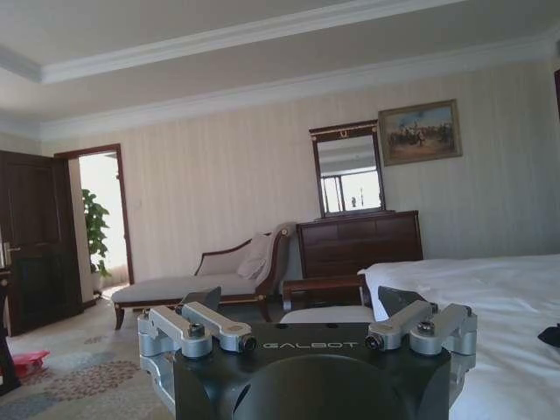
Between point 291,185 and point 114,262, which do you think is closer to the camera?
point 291,185

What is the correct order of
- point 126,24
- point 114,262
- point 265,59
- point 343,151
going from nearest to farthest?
point 126,24
point 265,59
point 343,151
point 114,262

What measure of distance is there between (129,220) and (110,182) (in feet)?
2.057

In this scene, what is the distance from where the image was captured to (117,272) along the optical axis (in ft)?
14.931

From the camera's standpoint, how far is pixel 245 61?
3266 millimetres

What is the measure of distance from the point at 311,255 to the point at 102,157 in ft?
9.707

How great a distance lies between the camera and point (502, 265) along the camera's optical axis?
4.695ft

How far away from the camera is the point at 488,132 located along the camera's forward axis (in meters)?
3.541

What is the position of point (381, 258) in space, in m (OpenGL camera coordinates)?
(0.951, -0.409, -3.250)

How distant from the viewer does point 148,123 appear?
4.099 m

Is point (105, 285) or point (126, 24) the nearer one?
point (126, 24)

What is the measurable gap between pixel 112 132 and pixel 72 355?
2.582 metres

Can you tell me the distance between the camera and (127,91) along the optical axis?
361.2 centimetres

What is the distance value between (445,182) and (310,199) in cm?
143.8

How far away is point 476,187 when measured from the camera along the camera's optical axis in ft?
11.683

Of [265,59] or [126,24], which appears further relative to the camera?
[265,59]

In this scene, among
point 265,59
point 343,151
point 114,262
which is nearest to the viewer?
point 265,59

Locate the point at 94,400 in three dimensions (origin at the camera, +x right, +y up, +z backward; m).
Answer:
(-1.081, -1.070, -1.977)

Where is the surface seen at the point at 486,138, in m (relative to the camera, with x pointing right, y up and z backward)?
(2.125, 0.795, -3.546)

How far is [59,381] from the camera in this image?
7.497 ft

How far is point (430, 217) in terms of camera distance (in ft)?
11.921

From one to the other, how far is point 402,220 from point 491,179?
115.4 centimetres

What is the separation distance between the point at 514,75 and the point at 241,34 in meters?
2.784
